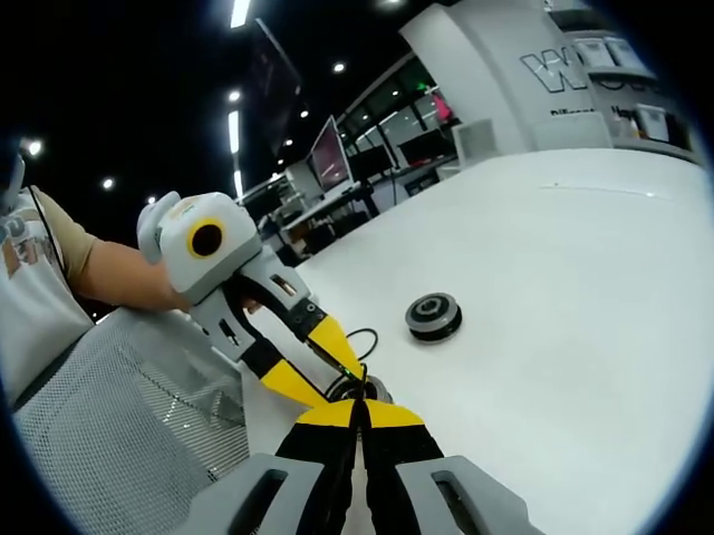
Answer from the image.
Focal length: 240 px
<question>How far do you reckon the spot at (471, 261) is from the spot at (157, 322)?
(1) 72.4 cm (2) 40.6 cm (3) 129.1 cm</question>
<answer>(2) 40.6 cm</answer>
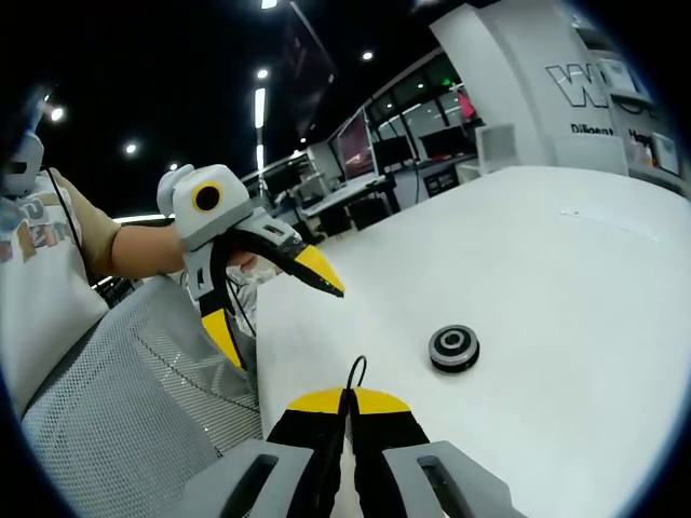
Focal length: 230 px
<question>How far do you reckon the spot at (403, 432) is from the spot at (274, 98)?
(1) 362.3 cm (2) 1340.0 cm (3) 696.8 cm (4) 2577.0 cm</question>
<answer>(1) 362.3 cm</answer>
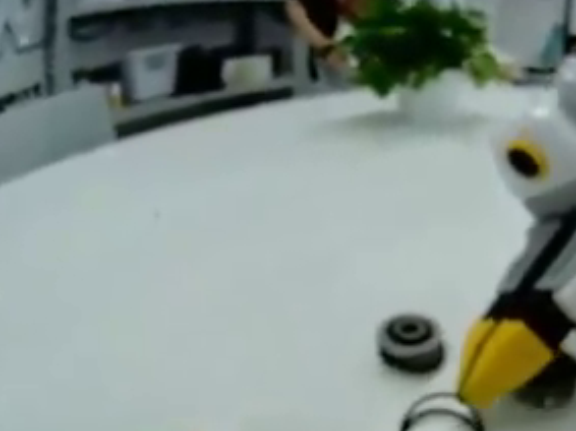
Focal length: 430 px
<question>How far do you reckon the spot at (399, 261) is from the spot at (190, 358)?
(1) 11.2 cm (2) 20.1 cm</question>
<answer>(2) 20.1 cm</answer>
